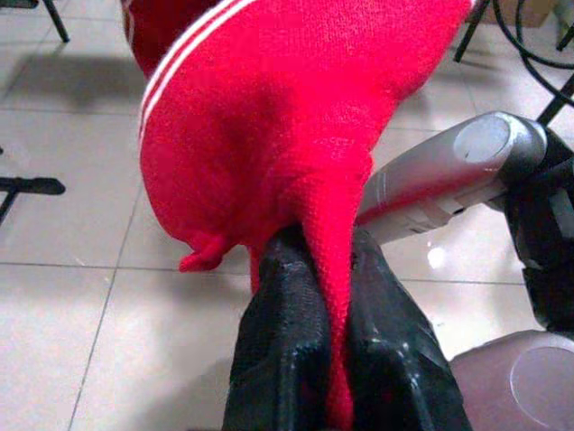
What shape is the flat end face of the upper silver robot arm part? Round, roughly oval
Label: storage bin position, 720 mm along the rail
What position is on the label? 720 mm
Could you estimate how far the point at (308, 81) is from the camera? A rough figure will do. Around 0.08 m.
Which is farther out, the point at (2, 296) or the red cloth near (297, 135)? Farther: the point at (2, 296)
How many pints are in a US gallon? 8 pints
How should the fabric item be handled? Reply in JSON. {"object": "fabric item", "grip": "gentle but firm", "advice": "lift slowly and avoid snagging or overstretching it"}
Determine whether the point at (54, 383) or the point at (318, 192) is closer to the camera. The point at (318, 192) is nearer.
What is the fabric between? The fabric is between the black gripper fingers.
